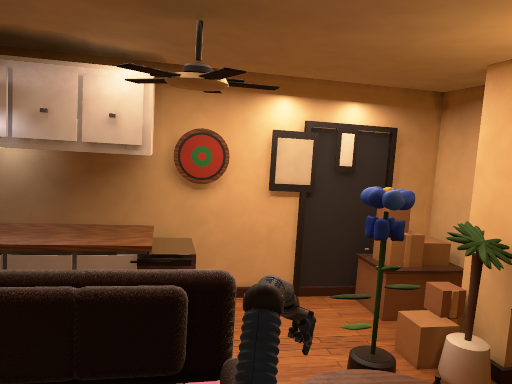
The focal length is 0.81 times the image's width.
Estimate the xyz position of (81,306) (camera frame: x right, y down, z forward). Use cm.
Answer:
(-94.7, 62.1, 227.6)

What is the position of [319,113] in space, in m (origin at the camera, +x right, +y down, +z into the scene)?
(0.852, -1.053, 5.628)

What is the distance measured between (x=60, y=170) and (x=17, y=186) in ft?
1.681

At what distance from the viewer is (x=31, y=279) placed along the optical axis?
2.331 metres

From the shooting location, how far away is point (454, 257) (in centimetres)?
564.6

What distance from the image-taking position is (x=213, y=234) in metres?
5.505

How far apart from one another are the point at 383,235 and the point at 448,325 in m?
1.474

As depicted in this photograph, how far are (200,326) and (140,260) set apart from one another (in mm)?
1855

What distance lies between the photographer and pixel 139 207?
5263 millimetres

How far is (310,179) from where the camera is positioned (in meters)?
5.610

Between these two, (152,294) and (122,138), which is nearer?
(152,294)

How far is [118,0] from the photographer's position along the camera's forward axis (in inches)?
115.88

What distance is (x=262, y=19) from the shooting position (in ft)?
10.390

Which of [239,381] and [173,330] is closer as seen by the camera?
[239,381]

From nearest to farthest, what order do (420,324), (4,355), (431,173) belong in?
(4,355) → (420,324) → (431,173)

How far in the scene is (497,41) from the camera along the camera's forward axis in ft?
10.989

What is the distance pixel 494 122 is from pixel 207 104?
3201mm

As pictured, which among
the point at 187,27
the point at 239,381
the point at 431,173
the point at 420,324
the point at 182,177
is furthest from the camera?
the point at 431,173

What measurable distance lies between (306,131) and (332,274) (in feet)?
6.695

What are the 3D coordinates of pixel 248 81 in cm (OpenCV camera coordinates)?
(-9.6, -141.6, 537.6)

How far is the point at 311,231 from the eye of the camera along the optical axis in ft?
18.946

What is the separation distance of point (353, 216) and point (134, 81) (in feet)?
12.010

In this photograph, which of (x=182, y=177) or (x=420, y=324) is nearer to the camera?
(x=420, y=324)
